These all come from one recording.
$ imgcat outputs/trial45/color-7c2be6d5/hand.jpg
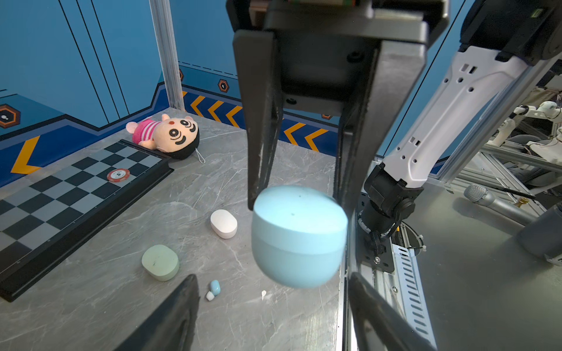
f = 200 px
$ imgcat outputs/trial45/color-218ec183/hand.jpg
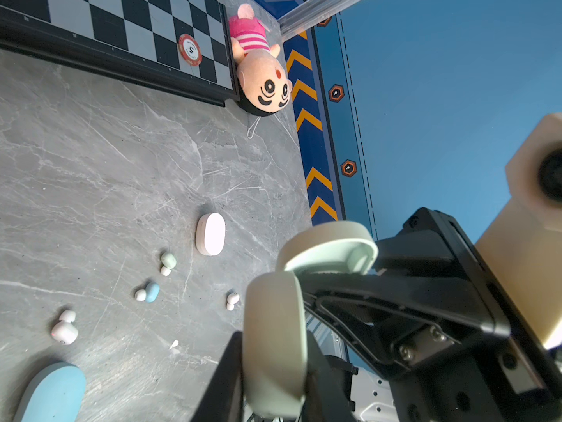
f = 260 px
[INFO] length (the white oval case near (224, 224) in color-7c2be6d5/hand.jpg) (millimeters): 63
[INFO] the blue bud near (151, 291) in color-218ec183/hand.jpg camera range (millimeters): 312
